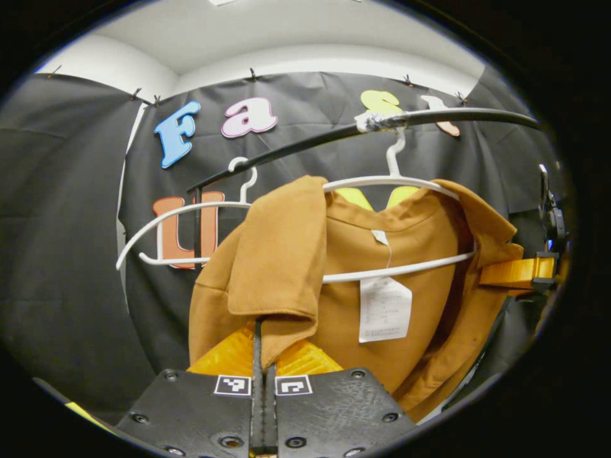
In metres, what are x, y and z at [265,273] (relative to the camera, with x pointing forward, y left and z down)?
(0.120, 0.024, 0.031)

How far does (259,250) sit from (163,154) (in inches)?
31.97

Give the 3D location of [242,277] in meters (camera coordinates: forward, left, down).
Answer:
(0.123, 0.040, 0.036)

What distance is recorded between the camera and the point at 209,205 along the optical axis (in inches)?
10.05

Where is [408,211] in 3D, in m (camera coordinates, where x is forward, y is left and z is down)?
(0.202, -0.114, -0.022)

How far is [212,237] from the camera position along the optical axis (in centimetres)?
61.6

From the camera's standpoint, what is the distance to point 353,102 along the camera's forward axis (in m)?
0.64

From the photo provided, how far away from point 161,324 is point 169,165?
729 millimetres

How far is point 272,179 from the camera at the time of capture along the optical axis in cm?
63.5

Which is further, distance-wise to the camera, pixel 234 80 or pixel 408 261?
pixel 234 80

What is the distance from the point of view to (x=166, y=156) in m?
0.62

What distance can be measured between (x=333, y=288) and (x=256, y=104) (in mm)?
814

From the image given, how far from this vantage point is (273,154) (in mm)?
271

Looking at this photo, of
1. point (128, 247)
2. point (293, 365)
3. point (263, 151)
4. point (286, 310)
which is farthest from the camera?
point (263, 151)

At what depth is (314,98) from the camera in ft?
2.14

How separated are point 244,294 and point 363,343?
0.453ft

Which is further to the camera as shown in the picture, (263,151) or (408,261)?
(263,151)

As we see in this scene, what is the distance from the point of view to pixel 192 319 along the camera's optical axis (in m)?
0.14

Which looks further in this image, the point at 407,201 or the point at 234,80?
the point at 234,80

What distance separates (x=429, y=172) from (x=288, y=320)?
72.7 centimetres

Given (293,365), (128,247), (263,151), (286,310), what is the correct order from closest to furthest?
(293,365), (286,310), (128,247), (263,151)

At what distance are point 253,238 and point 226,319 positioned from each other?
0.252 feet

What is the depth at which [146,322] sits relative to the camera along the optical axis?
0.56 meters
